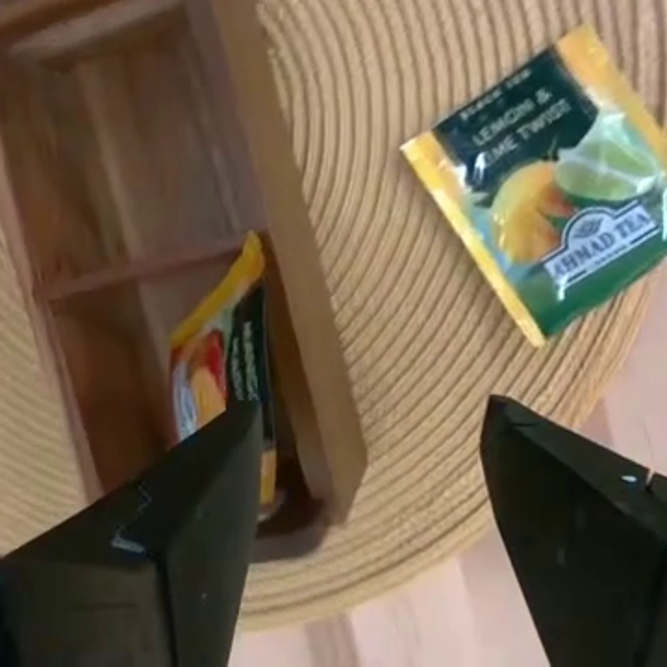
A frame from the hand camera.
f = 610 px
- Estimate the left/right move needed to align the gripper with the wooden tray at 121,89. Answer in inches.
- Left 3.2 inches
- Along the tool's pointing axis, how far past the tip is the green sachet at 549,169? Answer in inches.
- 3.6 inches
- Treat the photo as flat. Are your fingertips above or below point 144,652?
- Above
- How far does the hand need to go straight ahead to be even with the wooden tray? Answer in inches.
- 4.9 inches
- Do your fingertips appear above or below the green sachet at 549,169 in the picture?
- Below
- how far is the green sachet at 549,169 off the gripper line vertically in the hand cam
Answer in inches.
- Up 1.4 inches
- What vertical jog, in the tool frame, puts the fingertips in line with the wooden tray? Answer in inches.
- Up 2.4 inches
